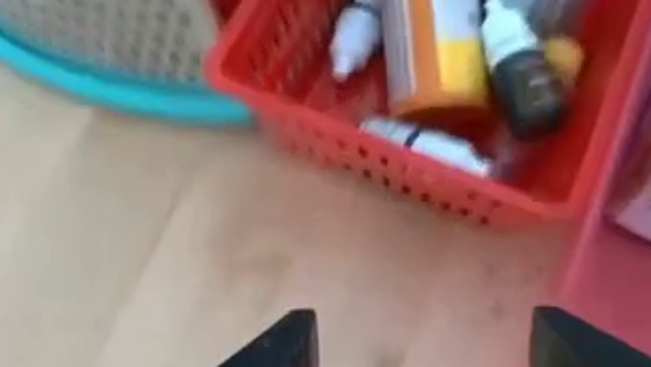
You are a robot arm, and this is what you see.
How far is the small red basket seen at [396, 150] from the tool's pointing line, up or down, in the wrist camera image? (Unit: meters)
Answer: 0.010m up.
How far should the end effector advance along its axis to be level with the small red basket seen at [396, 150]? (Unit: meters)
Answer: About 0.081m.
